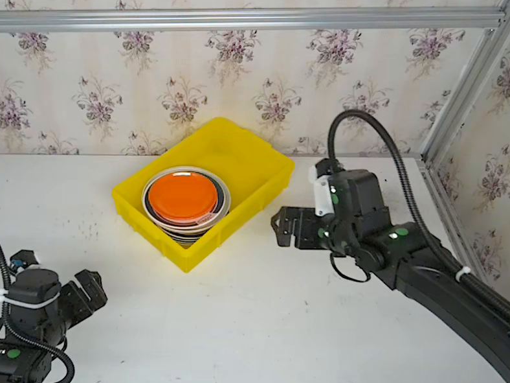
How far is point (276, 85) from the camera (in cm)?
116.0
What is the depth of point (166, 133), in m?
1.239
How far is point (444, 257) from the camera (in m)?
0.562
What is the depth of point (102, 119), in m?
1.211
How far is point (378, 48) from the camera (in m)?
1.083
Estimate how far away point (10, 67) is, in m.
1.113
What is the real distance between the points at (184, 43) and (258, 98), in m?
0.232
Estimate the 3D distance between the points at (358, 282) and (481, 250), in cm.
57.1
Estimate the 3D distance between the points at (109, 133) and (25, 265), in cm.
57.6
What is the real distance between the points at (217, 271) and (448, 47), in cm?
72.4
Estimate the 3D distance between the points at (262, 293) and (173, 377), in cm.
25.3
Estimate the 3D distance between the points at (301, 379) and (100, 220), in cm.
55.4
